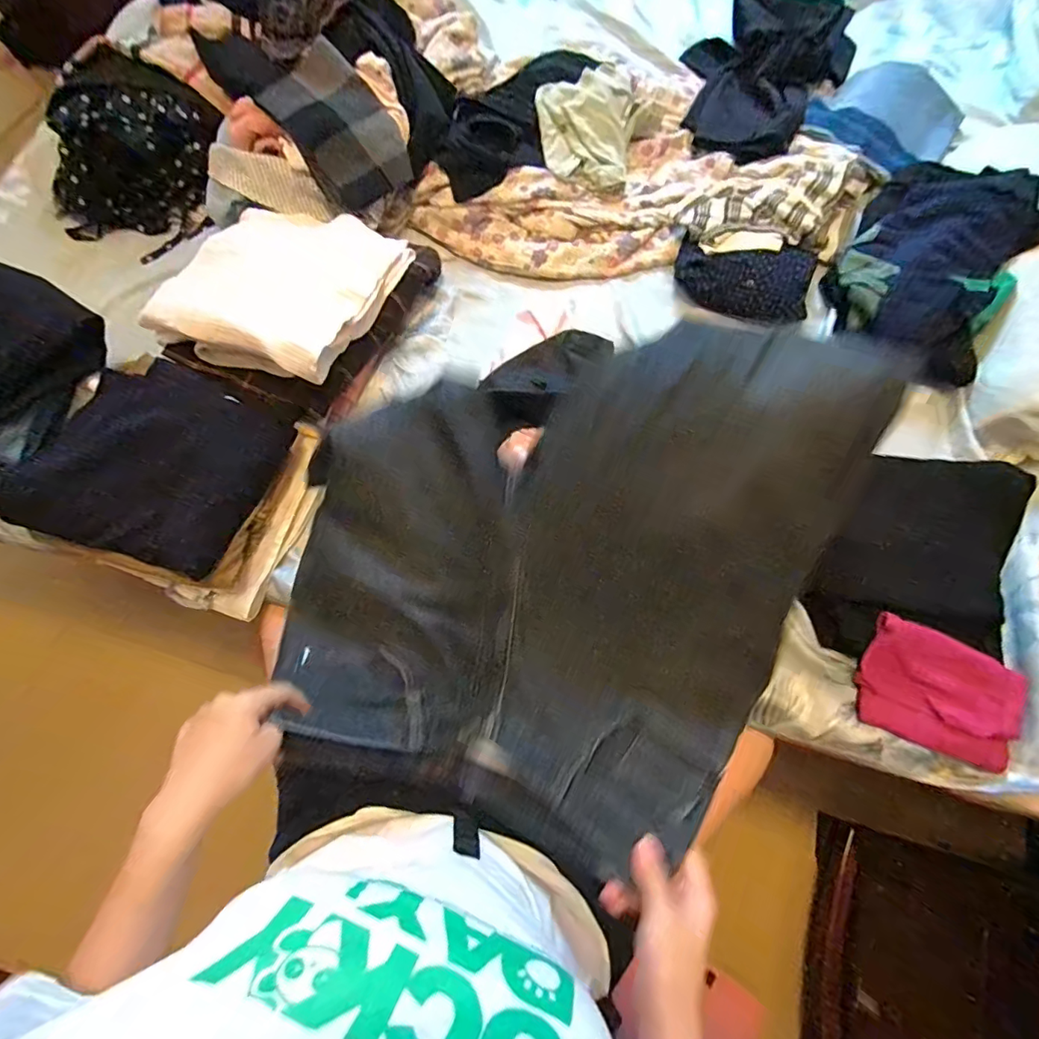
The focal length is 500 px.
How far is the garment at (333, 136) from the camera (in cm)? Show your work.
Edge pixels: (287, 72), (396, 193)
Real size ≈ 24.8 cm
Size in the image = √((396 − 287)² + (193 − 72)²) = 163 px
Depth = focal length × real size ÷ size in the image = 500 × 24.8 ÷ 163 = 76.1 cm
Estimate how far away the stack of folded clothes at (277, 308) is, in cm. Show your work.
Edge pixels: (343, 214), (241, 369)
Real size ≈ 26.4 cm
Size in the image = √((343 − 241)² + (369 − 214)²) = 186 px
Depth = focal length × real size ÷ size in the image = 500 × 26.4 ÷ 186 = 71.0 cm
